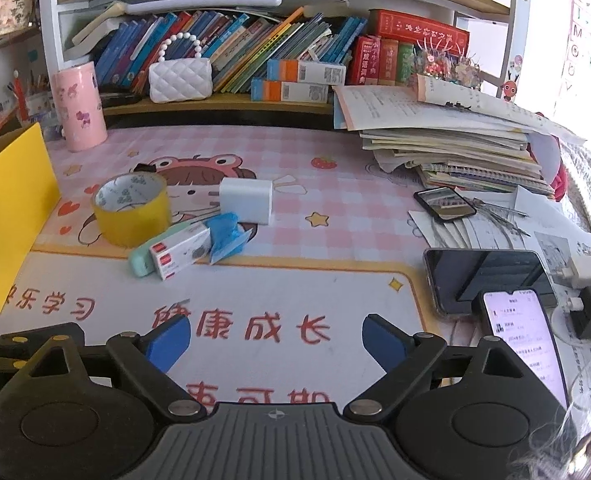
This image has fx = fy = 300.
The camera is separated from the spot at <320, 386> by 191 mm.
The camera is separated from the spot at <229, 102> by 531 mm.
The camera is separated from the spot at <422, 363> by 75 mm.
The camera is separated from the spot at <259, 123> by 566 mm.
